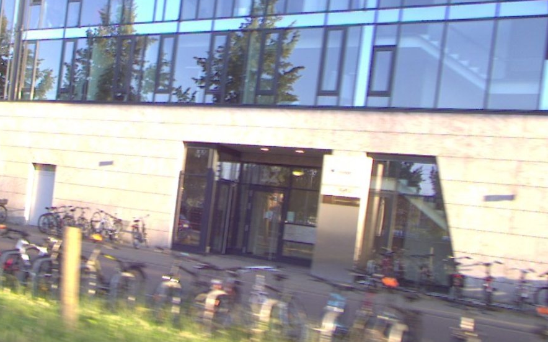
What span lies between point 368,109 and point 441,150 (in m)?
2.38

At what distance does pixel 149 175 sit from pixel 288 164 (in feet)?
16.0

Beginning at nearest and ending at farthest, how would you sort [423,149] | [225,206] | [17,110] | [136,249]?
[423,149] < [136,249] < [225,206] < [17,110]

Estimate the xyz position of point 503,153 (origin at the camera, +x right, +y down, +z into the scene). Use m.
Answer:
(5.77, -0.37, 17.39)

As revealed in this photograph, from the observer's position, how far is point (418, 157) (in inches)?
719

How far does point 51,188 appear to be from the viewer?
907 inches

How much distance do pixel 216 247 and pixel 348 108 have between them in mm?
7712

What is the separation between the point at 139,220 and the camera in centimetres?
2109

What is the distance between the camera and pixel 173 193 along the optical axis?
68.0 ft

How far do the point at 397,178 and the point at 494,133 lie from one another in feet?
8.63

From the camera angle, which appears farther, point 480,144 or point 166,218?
point 166,218

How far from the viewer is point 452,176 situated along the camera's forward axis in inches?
698

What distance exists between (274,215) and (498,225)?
10.4m

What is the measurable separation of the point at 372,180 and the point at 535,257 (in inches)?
181

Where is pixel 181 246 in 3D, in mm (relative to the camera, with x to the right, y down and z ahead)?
(-3125, 2463, 20611)

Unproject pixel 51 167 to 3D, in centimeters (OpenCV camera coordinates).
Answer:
(-877, -18, 2312)

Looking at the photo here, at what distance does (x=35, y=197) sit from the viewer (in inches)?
914

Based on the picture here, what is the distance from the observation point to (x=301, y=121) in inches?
764

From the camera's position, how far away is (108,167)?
21.8 metres

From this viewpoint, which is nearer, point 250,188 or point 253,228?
point 250,188

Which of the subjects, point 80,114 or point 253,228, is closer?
point 80,114

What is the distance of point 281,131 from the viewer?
771 inches

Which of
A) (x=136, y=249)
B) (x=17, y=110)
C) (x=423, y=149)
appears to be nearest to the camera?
(x=423, y=149)
